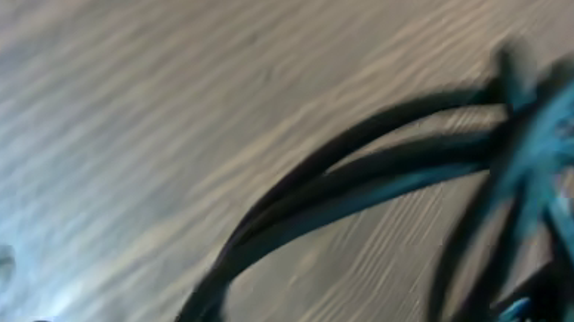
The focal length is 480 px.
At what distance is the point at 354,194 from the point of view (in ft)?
0.26

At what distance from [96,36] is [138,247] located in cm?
10.9

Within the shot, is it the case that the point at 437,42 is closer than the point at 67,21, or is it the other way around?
the point at 67,21

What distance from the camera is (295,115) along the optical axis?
29.8 cm

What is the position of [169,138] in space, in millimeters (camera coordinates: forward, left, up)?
(248, 60, 11)

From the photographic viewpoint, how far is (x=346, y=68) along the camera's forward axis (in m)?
0.34

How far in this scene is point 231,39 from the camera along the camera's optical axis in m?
0.29

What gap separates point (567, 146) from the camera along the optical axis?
0.08m

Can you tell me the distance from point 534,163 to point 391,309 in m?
0.23

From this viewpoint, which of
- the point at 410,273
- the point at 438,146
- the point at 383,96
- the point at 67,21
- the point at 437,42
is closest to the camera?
the point at 438,146

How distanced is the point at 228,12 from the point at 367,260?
174 millimetres

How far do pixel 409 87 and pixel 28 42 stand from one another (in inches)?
10.08

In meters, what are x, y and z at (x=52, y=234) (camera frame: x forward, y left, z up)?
(0.204, 0.099, -0.031)

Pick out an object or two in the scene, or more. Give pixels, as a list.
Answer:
- cables [537,180]

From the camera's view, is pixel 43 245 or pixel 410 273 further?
pixel 410 273

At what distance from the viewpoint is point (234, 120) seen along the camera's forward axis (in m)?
0.27

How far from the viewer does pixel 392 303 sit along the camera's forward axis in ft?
0.94

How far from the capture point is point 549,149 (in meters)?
0.08
